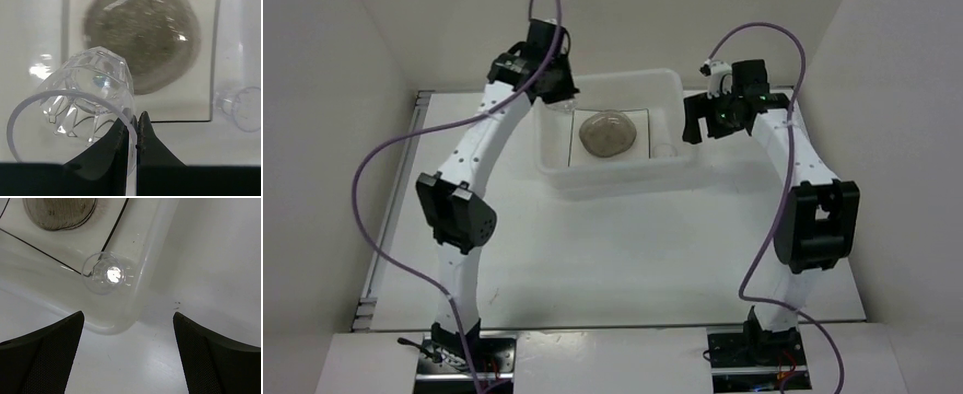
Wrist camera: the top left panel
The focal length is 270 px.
the greyish dish at pixel column 142, row 32 depth value (meters):
0.364
the point at column 162, row 60 depth from viewpoint (meters):
0.377
distance from camera to the square plate at pixel column 210, row 22 (meters):
0.394
the point at column 228, row 1 camera range (meters):
0.408
3D distance between the point at column 235, row 10 and the square plate at pixel column 210, row 22 (meters):
0.058
